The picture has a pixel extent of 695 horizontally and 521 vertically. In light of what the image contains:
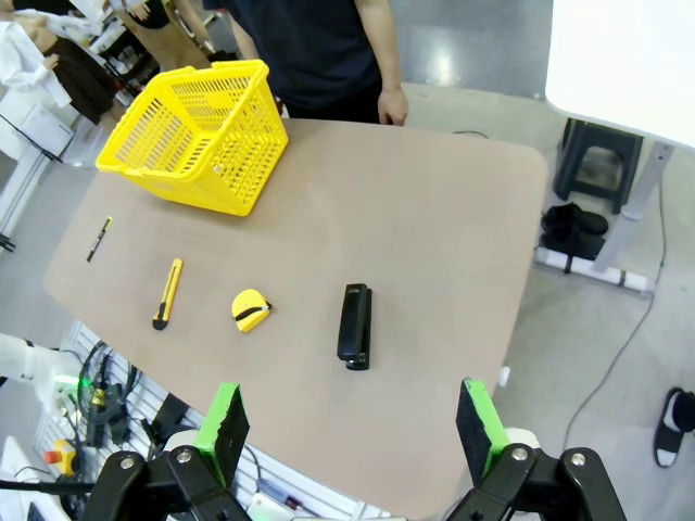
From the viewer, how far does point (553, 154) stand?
1.566m

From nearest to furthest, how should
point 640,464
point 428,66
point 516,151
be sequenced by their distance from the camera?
point 516,151 < point 640,464 < point 428,66

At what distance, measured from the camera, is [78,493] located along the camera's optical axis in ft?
1.888

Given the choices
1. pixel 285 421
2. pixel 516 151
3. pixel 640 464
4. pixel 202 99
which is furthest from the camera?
pixel 640 464

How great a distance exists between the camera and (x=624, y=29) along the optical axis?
0.635 m

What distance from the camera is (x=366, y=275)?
596mm

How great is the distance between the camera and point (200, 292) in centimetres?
69.2

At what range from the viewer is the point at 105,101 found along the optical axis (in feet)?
6.239

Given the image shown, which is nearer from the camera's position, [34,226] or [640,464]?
[640,464]

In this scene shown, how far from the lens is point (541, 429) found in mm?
1200

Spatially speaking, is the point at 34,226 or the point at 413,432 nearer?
the point at 413,432

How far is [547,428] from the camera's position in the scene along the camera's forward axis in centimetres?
119.2

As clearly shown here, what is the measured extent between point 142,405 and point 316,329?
547mm

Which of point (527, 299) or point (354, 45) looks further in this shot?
point (527, 299)

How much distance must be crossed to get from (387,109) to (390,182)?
36.3cm

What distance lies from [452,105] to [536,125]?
0.443 metres

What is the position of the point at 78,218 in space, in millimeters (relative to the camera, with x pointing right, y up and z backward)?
(-795, 153, -971)

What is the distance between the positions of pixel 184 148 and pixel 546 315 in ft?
4.314

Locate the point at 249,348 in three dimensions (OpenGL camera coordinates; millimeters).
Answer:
(-158, -126, -612)

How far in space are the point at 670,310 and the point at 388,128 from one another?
1.331 meters

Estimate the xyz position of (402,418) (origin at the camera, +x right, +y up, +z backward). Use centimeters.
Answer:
(7.3, -19.7, -49.7)

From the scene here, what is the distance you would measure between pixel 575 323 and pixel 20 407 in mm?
3332

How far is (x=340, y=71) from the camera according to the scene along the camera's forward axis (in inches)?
34.25
